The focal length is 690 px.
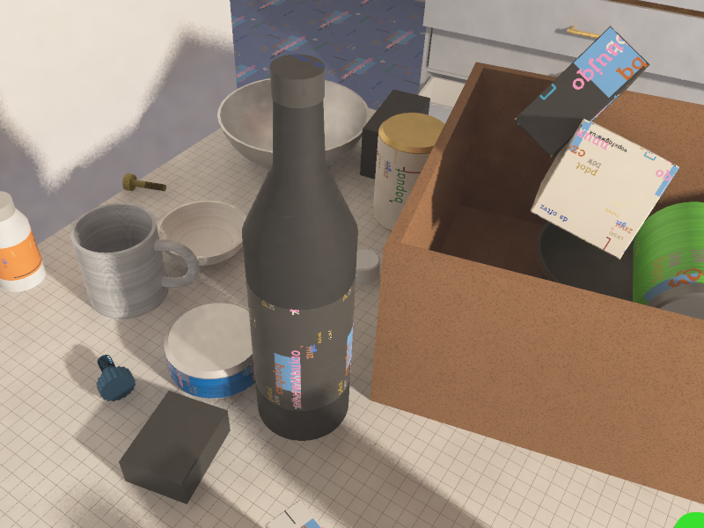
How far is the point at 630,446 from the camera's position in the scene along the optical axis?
0.51m

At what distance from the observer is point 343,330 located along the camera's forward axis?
1.596 ft

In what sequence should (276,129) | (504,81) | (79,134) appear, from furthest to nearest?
(79,134)
(504,81)
(276,129)

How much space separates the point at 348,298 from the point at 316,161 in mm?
108

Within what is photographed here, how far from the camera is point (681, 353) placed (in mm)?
439

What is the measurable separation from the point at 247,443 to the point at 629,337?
0.971 ft

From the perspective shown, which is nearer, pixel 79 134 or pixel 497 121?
pixel 497 121

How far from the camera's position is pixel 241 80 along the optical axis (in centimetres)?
271.4

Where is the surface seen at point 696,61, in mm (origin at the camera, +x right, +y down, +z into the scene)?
(830, -489, 1669)

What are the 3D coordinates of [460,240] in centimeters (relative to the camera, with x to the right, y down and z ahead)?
(11.6, -2.5, 73.7)

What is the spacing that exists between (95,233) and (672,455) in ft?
1.71

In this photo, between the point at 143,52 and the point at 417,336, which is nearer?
the point at 417,336

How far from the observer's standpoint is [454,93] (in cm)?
213.8

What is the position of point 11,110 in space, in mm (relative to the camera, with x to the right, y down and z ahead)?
(-375, -169, 764)

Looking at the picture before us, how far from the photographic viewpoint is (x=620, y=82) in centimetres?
48.8

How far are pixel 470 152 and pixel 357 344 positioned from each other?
0.25 m

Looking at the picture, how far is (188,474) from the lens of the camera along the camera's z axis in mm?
495

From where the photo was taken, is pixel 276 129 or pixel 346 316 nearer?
pixel 276 129

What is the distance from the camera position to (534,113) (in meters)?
0.51

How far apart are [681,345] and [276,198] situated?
0.882ft

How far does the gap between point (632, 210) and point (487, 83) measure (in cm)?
25.7

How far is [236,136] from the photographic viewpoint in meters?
0.83

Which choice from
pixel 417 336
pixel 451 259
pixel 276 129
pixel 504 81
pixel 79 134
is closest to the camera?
pixel 276 129
